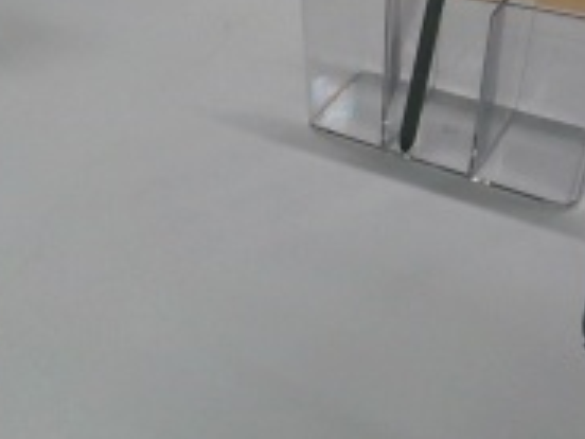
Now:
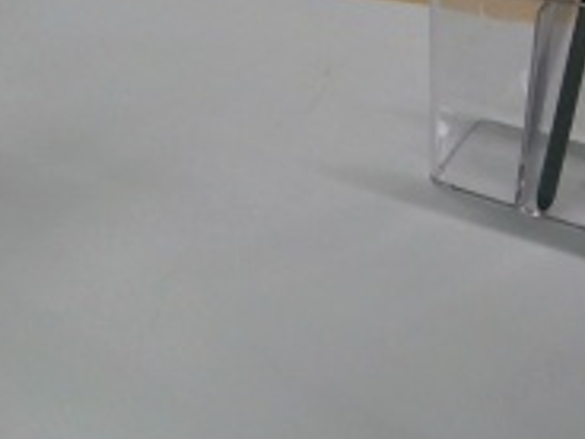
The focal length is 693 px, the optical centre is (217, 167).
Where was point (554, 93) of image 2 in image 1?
[409, 39]
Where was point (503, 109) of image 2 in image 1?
[373, 59]
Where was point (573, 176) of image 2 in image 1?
[435, 121]
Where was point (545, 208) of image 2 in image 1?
[407, 149]
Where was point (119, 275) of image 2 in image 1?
[9, 211]
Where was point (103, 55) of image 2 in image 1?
[16, 10]
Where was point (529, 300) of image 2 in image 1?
[383, 231]
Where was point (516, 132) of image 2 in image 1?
[379, 78]
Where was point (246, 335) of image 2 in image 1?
[123, 263]
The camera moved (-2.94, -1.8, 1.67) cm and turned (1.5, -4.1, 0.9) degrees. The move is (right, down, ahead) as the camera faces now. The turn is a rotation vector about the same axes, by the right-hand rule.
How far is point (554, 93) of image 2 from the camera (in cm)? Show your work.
In image 1: (409, 39)
Lens distortion: small
With the camera's turn undone = (409, 39) rotated by (-1.5, 4.1, -0.9) degrees = (461, 52)
Shift in x = 461 - 554 = -93 px
Pixels from centre = 461 - 217 = 244 px
Depth = (focal length * move right - pixels from centre * move ahead) / shift = (693 * (-2.94) - 244 * 1.67) / (-93) = (-2037.42 - 407.48) / (-93) = -2444.9 / (-93) = 26.3 cm
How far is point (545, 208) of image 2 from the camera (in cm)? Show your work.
In image 1: (407, 149)
Lens distortion: small
With the camera's turn undone = (407, 149) rotated by (-1.5, 4.1, -0.9) degrees = (461, 164)
Shift in x = 461 - 545 = -84 px
Pixels from centre = 461 - 217 = 244 px
Depth = (focal length * move right - pixels from centre * move ahead) / shift = (693 * (-2.94) - 244 * 1.67) / (-84) = (-2037.42 - 407.48) / (-84) = -2444.9 / (-84) = 29.1 cm
